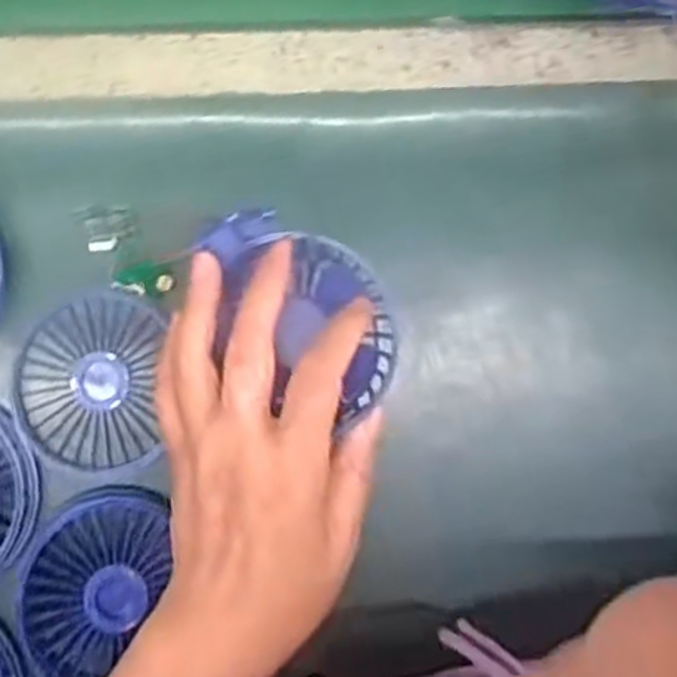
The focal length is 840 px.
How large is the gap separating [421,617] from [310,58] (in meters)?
0.281

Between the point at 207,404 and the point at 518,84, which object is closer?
the point at 207,404

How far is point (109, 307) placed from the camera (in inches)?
16.62

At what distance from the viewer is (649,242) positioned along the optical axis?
1.593ft

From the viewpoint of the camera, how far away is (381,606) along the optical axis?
1.444ft

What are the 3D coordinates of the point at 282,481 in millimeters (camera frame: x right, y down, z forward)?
(-25, 56, 366)

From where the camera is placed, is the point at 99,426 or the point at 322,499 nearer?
the point at 322,499

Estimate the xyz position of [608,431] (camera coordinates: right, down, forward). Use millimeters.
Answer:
(129, 40, 478)

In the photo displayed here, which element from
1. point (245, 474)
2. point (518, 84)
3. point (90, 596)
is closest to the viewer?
point (245, 474)

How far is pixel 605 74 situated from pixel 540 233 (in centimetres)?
9.3

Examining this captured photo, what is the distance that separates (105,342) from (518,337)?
8.29 inches

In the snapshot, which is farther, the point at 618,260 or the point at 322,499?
the point at 618,260

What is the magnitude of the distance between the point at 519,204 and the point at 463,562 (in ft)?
0.587

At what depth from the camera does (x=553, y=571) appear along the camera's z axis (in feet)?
1.537

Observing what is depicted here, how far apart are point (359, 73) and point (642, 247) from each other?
17.3 cm

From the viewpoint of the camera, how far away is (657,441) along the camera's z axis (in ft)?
1.582

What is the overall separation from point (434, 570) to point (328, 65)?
258 millimetres

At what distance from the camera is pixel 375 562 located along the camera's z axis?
0.443 m

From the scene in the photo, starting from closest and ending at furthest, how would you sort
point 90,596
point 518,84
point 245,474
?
point 245,474
point 90,596
point 518,84

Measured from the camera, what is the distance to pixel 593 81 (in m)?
0.470

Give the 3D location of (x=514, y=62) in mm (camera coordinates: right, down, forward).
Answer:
(94, -149, 461)

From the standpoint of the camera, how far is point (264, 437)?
0.368 m

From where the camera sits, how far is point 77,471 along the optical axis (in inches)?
16.41
